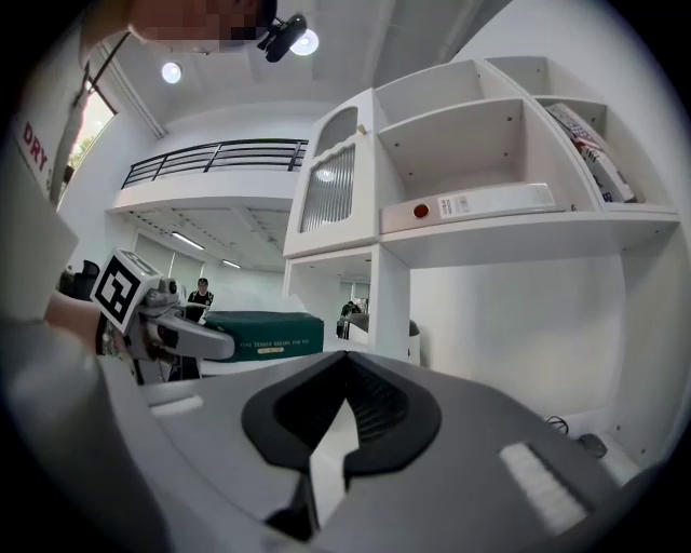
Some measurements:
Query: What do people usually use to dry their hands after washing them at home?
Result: A towel
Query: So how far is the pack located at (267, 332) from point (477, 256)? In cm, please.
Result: 42.8 cm
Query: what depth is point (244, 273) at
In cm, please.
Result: 558.8 cm
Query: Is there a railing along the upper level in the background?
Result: Yes, a black one
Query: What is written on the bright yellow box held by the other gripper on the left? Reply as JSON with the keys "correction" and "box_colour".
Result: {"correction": "The box at the gripper on the left is not bright yellow; it is dark green, with small lettering on its side.", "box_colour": "dark green"}
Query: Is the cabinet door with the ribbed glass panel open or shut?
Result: Open
